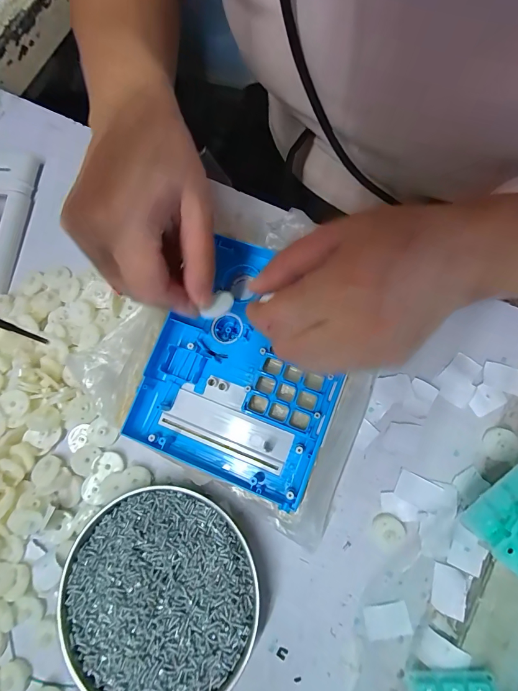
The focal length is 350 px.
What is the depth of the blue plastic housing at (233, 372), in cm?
25.6
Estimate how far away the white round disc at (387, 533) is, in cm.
24.7
